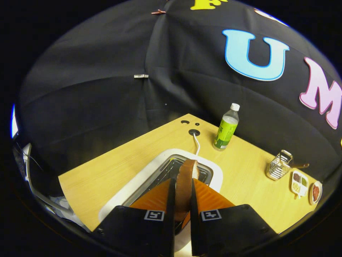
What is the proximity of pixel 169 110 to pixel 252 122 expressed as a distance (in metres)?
0.55

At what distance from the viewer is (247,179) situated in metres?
0.29

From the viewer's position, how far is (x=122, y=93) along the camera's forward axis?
649mm

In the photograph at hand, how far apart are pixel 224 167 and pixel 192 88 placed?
498mm

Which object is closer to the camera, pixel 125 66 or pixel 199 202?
pixel 199 202

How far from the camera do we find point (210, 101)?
1.895 ft

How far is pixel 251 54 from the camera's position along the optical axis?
31.9 centimetres

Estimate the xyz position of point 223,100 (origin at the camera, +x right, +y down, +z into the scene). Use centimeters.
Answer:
(25.9, -16.7, 52.3)

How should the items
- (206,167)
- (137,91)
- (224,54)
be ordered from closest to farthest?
1. (206,167)
2. (224,54)
3. (137,91)

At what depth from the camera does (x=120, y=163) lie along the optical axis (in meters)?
0.36

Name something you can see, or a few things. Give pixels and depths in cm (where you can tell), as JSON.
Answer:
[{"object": "wooden worktop", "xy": [120, 160], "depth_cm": 36.8}, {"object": "bread slice", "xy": [186, 180]}, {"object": "white toaster", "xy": [214, 171], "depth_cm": 16.2}, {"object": "green-labelled bottle", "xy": [226, 127], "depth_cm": 37.1}, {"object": "wire holder", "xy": [278, 165]}]

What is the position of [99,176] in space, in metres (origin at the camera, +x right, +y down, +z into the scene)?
(-0.239, 0.172, 0.295)

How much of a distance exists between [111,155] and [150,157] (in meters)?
0.15

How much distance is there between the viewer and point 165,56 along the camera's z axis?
0.63 meters

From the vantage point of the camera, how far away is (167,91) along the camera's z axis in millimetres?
731

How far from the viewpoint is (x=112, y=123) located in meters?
0.67

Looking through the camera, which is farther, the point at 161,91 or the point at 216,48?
the point at 161,91

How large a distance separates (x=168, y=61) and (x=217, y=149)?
0.66 m
